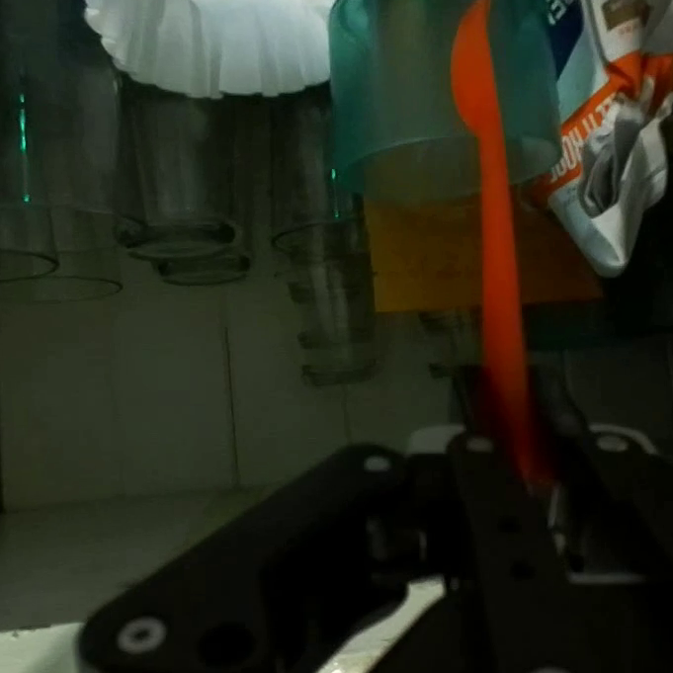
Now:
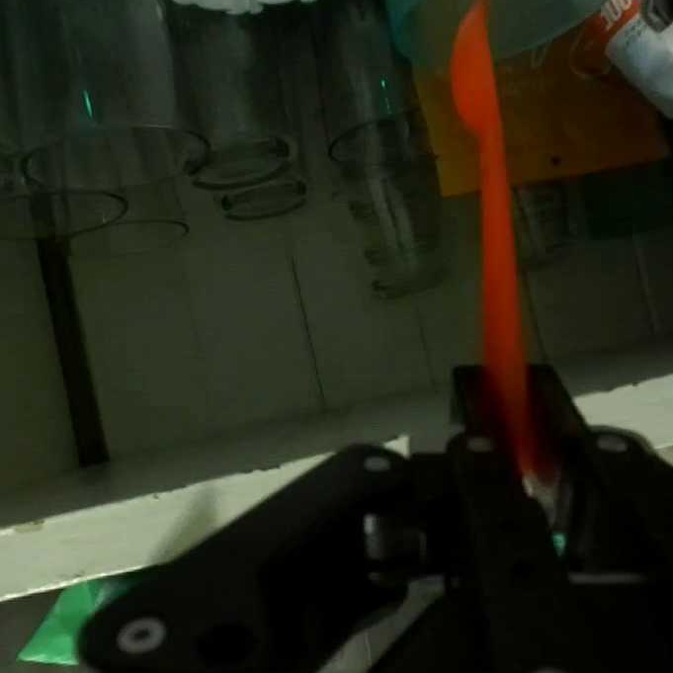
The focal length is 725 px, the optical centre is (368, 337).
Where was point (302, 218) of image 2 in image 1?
[242, 290]
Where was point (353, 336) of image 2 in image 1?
[277, 415]
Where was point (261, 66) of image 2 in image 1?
[215, 149]
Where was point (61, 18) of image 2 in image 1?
[11, 83]
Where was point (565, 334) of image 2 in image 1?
hidden
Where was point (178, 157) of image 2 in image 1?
[116, 229]
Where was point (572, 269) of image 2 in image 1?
hidden
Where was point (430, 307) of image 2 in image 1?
[358, 396]
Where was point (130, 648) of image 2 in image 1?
on the gripper
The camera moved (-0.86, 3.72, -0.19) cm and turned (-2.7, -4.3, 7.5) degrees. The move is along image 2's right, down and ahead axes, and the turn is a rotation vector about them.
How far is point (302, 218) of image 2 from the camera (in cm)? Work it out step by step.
Match in image 1: (242, 290)
Lens distortion: small
Without the rotation = (242, 290) rotated by (2.7, 4.3, -7.5) degrees = (290, 270)
Parallax in y = 270 − 218 = 52 px
Pixels from centre = 270 − 337 = -67 px
Depth = (focal length × move down − pixels from centre × move ahead) ÷ parallax = (725 × 3.72 − (-67) × (-0.19)) ÷ 52 = (2697 − 12.73) ÷ 52 = 2684.27 ÷ 52 = 51.6 cm
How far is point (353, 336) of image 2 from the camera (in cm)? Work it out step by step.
Match in image 1: (277, 415)
Lens distortion: small
Without the rotation = (277, 415) rotated by (2.7, 4.3, -7.5) degrees = (341, 388)
Parallax in y = 388 − 336 = 52 px
Pixels from centre = 388 − 337 = 51 px
Depth = (focal length × move down − pixels from centre × move ahead) ÷ parallax = (725 × 3.72 − 51 × (-0.19)) ÷ 52 = (2697 − (-9.69)) ÷ 52 = 2706.69 ÷ 52 = 52.1 cm
